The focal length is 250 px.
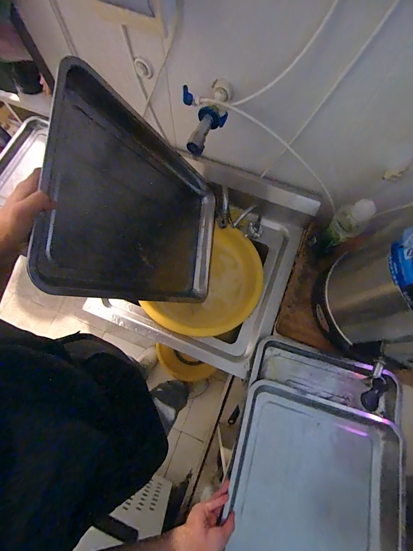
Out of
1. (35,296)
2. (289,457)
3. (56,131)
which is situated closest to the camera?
(56,131)

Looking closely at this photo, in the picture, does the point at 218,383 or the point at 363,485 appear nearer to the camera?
the point at 363,485

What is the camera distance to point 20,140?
86.0 cm

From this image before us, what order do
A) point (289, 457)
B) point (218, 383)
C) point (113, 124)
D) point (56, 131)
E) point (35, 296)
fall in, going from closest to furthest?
point (56, 131) < point (113, 124) < point (289, 457) < point (218, 383) < point (35, 296)

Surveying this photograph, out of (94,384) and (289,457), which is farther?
(289,457)

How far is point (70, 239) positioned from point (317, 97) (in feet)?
1.651

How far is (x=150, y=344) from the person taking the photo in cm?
142.6

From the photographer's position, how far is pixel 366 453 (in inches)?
22.21

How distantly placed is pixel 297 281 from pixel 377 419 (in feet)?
1.167

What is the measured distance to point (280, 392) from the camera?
1.934 ft

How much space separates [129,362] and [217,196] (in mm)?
498

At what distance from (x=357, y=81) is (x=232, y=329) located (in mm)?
564

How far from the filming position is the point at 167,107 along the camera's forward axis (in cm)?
63.7

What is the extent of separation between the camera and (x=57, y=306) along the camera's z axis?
5.022 feet

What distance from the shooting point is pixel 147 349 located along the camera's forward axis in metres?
1.413

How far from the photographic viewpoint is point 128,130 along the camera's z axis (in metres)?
0.496

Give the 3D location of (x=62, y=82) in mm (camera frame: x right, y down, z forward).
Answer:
(-201, -271, 355)

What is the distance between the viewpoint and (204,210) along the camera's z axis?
760 mm

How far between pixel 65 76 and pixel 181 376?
120.6 cm

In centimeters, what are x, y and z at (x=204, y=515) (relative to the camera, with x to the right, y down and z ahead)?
(-0.4, 43.7, 46.0)

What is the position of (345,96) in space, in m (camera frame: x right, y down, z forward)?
(0.244, -0.313, 0.444)

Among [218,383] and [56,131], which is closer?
[56,131]

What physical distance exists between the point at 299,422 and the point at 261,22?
82.4 cm
